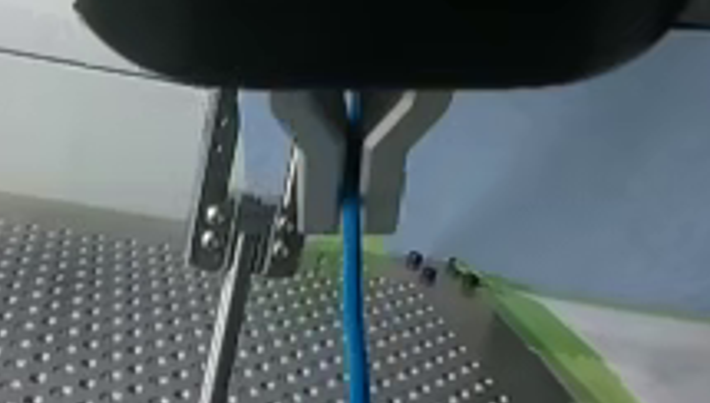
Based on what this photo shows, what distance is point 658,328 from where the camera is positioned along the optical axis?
0.693 meters

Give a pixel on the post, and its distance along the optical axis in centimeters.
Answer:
[213, 394], 27.7 centimeters

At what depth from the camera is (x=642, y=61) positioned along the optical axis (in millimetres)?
1146

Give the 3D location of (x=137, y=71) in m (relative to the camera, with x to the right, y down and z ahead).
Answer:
(-0.240, -0.144, 1.089)

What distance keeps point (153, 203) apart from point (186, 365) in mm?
709

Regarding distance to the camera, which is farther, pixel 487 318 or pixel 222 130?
pixel 487 318

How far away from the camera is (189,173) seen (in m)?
1.139

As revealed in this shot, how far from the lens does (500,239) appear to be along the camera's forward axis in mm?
921

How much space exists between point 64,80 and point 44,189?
0.127 metres

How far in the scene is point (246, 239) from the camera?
26.5 cm

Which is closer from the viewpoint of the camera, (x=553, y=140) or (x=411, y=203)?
(x=411, y=203)

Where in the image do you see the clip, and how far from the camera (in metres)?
[236,229], 0.263 metres

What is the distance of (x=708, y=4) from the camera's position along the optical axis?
4.034ft

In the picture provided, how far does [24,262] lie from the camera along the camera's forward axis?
1.736ft

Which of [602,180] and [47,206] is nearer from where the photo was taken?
[47,206]

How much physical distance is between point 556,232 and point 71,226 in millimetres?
482

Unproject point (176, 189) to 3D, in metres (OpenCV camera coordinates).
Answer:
(-0.205, -0.013, 1.140)

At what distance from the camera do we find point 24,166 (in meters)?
1.089

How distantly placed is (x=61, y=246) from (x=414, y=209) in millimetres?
439
